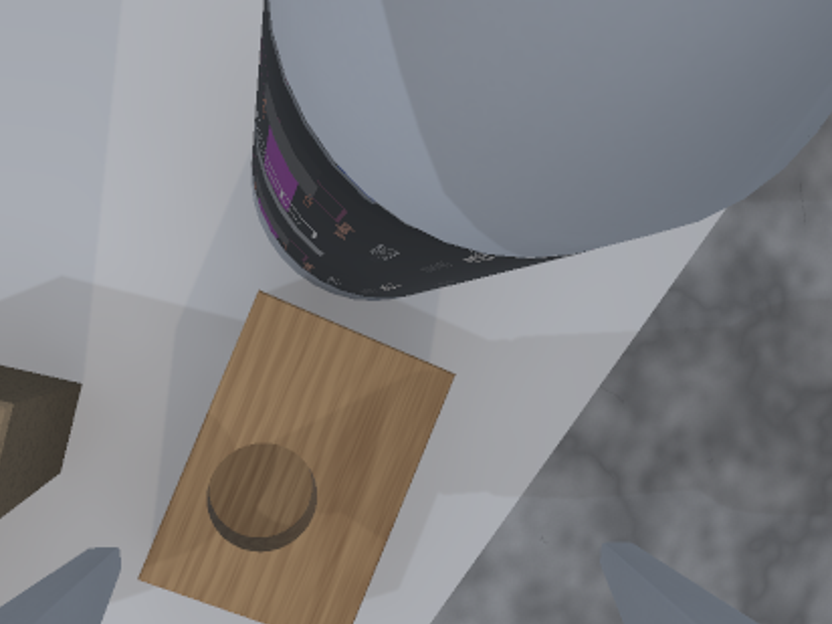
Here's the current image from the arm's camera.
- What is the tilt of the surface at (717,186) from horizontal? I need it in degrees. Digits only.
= 64
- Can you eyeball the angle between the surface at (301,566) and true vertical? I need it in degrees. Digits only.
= 90
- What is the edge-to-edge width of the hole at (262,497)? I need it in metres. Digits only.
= 0.02
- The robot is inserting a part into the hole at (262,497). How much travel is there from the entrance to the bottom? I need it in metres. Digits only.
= 0.01
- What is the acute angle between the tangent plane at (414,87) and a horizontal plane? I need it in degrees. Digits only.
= 64
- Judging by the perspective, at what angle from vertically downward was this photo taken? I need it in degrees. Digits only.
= 14
